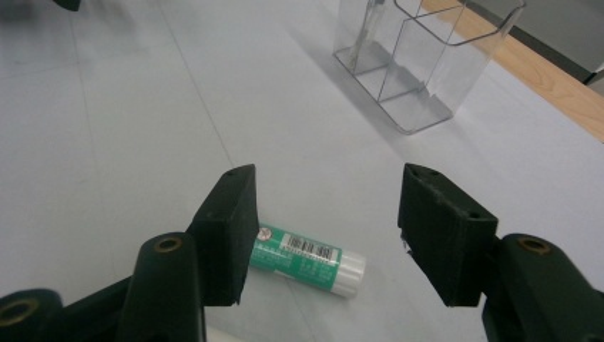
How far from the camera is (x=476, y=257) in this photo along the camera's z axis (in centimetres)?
7.1

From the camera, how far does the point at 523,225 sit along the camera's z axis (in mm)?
220

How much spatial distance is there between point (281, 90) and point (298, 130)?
0.168 ft

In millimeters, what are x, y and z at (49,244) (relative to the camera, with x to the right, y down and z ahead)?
(-160, 47, 195)

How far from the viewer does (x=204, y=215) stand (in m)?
0.07

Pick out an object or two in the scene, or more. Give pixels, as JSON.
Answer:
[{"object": "clear plastic divided organizer", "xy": [419, 59]}]

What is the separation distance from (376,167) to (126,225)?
18.4 centimetres

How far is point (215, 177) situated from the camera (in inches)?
9.04

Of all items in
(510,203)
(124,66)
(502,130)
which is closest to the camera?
(510,203)

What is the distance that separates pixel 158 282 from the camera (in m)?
0.06

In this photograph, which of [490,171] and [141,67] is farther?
[141,67]

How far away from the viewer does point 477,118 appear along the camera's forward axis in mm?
279

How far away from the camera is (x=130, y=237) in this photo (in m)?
0.20

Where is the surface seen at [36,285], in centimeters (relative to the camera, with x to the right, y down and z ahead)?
(-15.6, 6.8, 18.1)

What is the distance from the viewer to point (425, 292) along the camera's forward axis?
0.19 meters

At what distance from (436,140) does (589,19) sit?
155.1 cm

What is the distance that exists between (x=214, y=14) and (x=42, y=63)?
0.578ft

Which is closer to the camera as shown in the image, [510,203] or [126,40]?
[510,203]
